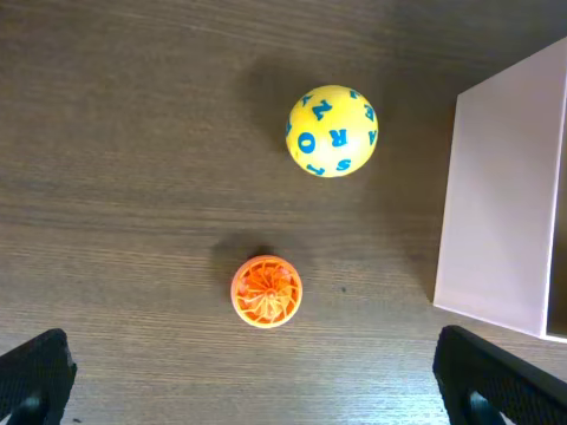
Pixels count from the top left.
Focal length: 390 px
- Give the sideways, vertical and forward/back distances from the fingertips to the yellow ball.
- 4.9 centimeters right, 1.0 centimeters up, 18.0 centimeters forward
